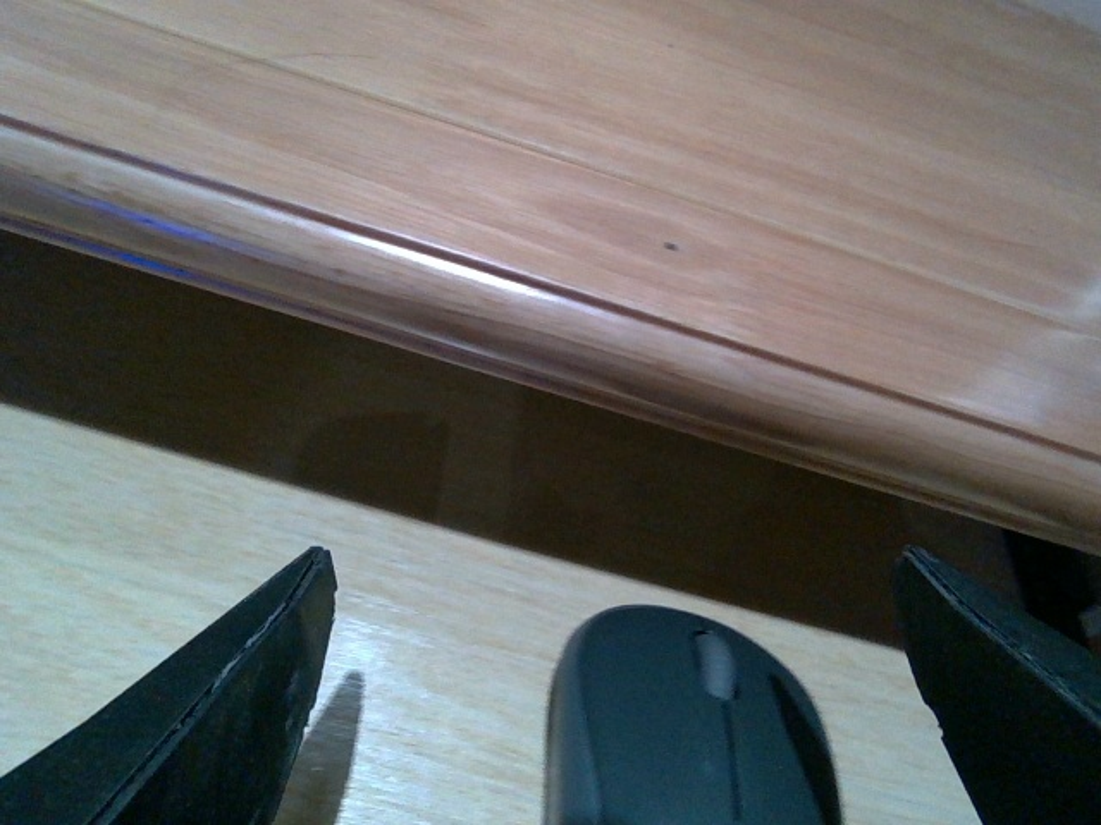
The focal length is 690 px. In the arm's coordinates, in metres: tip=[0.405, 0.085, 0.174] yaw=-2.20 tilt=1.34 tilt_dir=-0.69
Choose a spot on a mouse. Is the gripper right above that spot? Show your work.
Mouse: at (688, 724)
Where the gripper would land: (507, 751)
Offset right in the picture ≈ 0.029 m
Offset up in the picture ≈ -0.004 m
Picture right, in the arm's axes = (cos(yaw), sin(yaw)) = (cos(-2.20), sin(-2.20)) = (-0.589, -0.808)
Picture up, in the arm's axes = (-sin(yaw), cos(yaw)) = (0.808, -0.589)
Move = offset right × picture right + offset up × picture up = 0.029 × (-0.589, -0.808) + (-0.004) × (0.808, -0.589) = (-0.020, -0.021) m
Target = tip + move = (0.405, 0.085) + (-0.020, -0.021) = (0.385, 0.064) m
Length of the move = √((-0.020)² + (-0.021)²) = 0.029 m
Lined up (within 0.02 m)? 0.029 ≥ 0.02, so no
